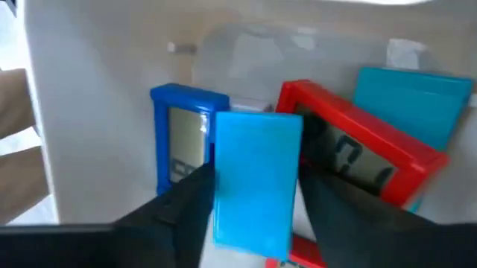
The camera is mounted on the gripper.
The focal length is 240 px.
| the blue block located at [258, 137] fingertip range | 24 mm |
